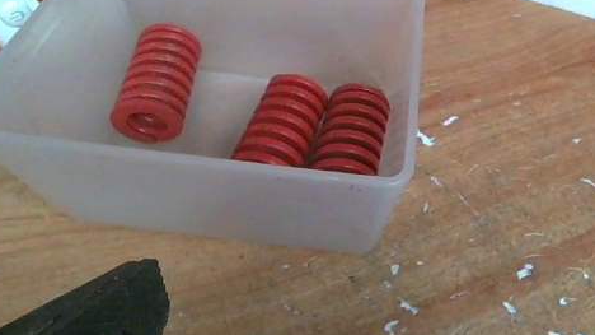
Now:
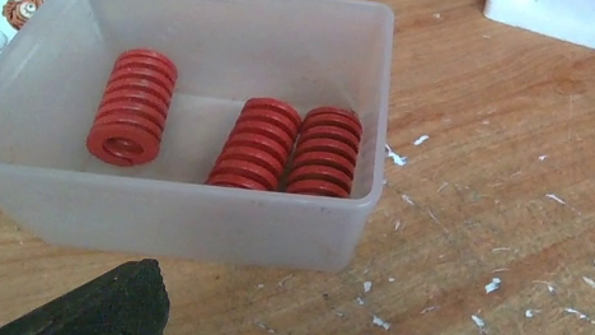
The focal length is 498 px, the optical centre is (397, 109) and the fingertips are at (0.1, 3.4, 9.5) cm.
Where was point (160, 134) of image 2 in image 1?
[183, 110]
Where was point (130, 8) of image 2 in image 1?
out of view
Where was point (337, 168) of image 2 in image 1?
[364, 147]
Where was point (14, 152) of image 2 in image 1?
[38, 124]
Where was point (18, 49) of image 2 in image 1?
[40, 20]
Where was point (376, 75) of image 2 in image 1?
[406, 52]
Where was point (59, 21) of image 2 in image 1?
out of view
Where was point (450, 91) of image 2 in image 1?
[480, 70]
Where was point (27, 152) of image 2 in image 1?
[51, 125]
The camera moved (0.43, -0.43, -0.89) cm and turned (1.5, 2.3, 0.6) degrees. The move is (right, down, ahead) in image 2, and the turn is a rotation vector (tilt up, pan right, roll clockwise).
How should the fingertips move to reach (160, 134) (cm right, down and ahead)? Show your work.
Match in image 1: (183, 110)
Lens distortion: small
Without the rotation = (183, 110) rotated by (-1.5, -2.3, -0.6) degrees = (159, 126)
Parallax in y = 126 - 134 = -8 px, too small to triangulate
Depth ≈ 22.9 cm
Right of the camera = (x - centre x) * depth / focal length = (160 - 397) * 22.9 / 498 = -10.9 cm
Down from the camera = (y - centre y) * depth / focal length = (134 - 109) * 22.9 / 498 = 1.1 cm
From the fingertips = (right, down, depth) - fingertips = (-10.9, 1.1, 22.9) - (0.1, 3.4, 9.5) = (-11.0, -2.3, 13.4) cm
Between the fingers? no
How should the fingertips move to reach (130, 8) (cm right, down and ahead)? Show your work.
Match in image 1: out of view, so can't triangulate
Depth ≈ 22.9 cm
Right of the camera ≈ -12.5 cm
Down from the camera ≈ -4.7 cm
From the fingertips = (right, down, depth) - fingertips = (-12.5, -4.7, 22.9) - (0.1, 3.4, 9.5) = (-12.6, -8.1, 13.4) cm
Between the fingers? no
